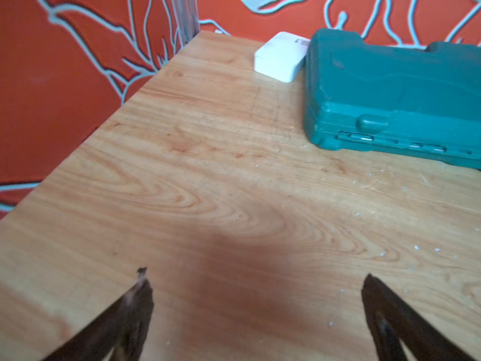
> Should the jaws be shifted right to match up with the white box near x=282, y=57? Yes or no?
yes
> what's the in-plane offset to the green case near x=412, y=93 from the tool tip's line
right by 17 centimeters, up by 6 centimeters
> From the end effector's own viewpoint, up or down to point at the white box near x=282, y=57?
up
